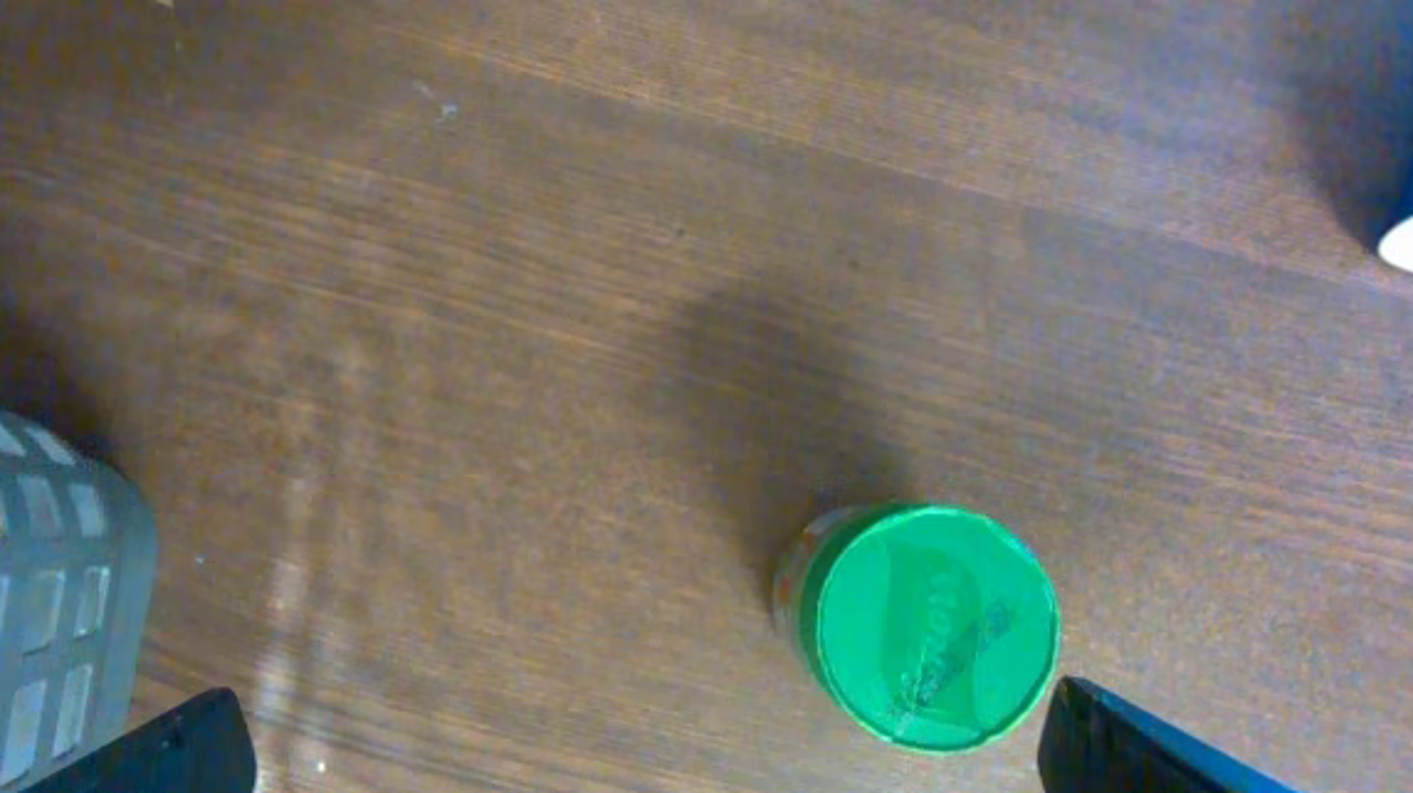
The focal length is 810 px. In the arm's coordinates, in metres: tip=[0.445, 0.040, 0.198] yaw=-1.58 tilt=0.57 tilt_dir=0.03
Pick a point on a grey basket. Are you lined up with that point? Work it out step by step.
Grey basket: pixel (3, 527)
Going straight down, the gripper lands at: (660, 598)
Offset right in the picture: about -0.174 m
Offset up in the picture: about 0.022 m
Picture right, in the arm's axes = (cos(yaw), sin(yaw)) = (cos(-1.58), sin(-1.58)) = (-0.009, -1.000)
Picture up, in the arm's axes = (-sin(yaw), cos(yaw)) = (1.000, -0.009)
Move = offset right * picture right + offset up * picture up = -0.174 * (-0.009, -1.000) + 0.022 * (1.000, -0.009) = (0.024, 0.174) m
Goal = tip + move = (0.445, 0.040) + (0.024, 0.174) = (0.469, 0.214) m
Distance to move = sqrt(0.024^2 + 0.174^2) = 0.176 m
Lined up (within 0.02 m)? 0.176 >= 0.02, so no
